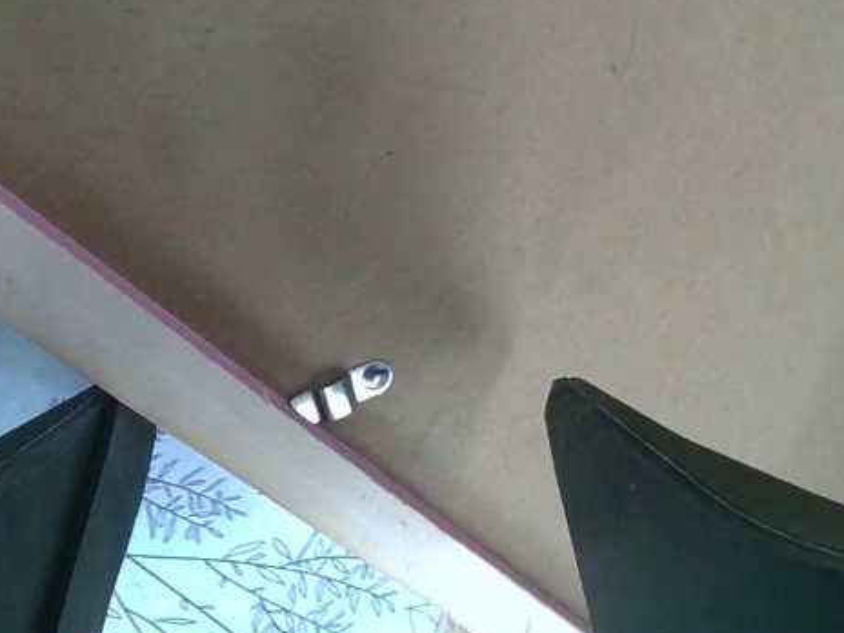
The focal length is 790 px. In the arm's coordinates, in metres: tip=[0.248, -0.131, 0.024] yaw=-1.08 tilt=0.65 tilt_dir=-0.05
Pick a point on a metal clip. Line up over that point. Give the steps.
Metal clip: pixel (326, 402)
Going straight down, the gripper lands at: (326, 367)
Error right in the picture ≈ -0.001 m
Error up in the picture ≈ -0.008 m
Picture right, in the arm's axes = (cos(yaw), sin(yaw)) = (cos(-1.08), sin(-1.08)) = (0.471, -0.882)
Picture up, in the arm's axes = (-sin(yaw), cos(yaw)) = (0.882, 0.471)
Move = error right × picture right + error up × picture up = -0.001 × (0.471, -0.882) + (-0.008) × (0.882, 0.471) = (-0.008, -0.003) m
Target = tip + move = (0.248, -0.131) + (-0.008, -0.003) = (0.240, -0.134) m
Distance to move = √((-0.008)² + (-0.003)²) = 0.009 m
Already lined up (within 0.02 m)? 0.009 < 0.02, so yes
